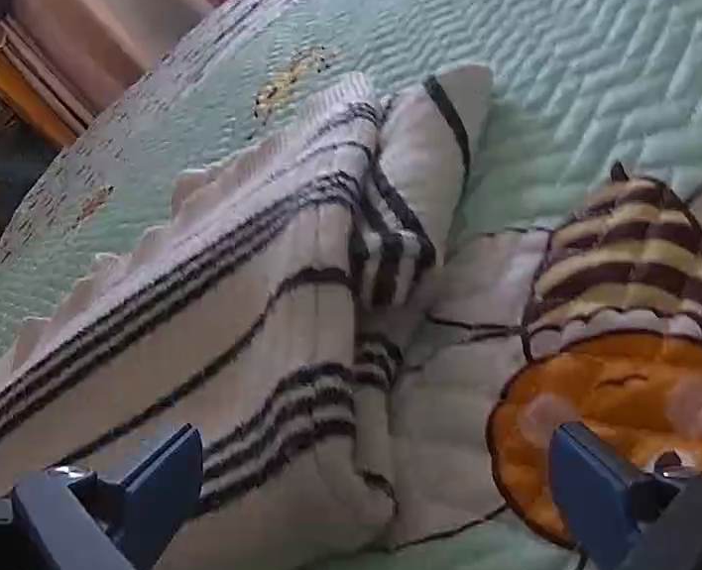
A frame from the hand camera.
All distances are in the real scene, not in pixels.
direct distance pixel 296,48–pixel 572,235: 53 cm
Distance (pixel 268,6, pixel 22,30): 162 cm
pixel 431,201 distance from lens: 25 cm
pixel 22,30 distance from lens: 229 cm
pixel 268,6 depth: 111 cm
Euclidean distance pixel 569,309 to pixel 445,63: 23 cm
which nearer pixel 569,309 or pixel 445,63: pixel 569,309
